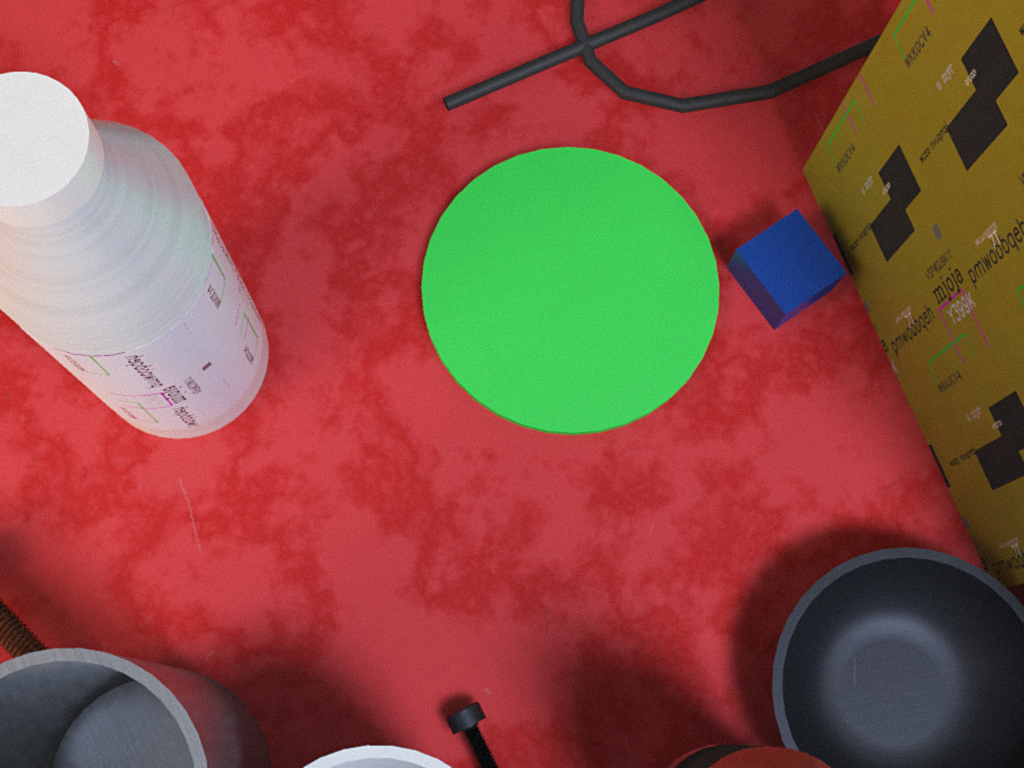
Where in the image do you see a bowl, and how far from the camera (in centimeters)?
(903, 666), 46.3 centimeters

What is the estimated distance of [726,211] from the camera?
50.1 cm

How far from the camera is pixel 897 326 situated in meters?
0.472

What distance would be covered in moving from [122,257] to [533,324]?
6.87 inches

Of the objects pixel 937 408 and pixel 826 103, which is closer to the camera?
pixel 937 408

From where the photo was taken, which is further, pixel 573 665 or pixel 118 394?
pixel 573 665

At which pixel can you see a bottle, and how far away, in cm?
(121, 266), 34.2 cm

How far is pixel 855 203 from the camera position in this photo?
469mm

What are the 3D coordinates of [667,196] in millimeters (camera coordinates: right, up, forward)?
(52, 63, 497)

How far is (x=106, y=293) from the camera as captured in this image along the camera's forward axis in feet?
1.133

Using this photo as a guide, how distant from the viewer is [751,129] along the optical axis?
50.8cm

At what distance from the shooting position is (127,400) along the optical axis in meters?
0.424

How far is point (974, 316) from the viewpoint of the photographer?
0.414 metres

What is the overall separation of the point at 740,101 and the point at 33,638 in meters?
0.289

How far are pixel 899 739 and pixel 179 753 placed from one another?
0.221 m

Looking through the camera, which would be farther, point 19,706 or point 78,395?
point 78,395

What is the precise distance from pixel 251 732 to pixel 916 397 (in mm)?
233

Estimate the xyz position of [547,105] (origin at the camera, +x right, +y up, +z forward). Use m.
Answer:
(0.012, 0.096, 0.508)

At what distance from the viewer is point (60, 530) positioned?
47.0 centimetres
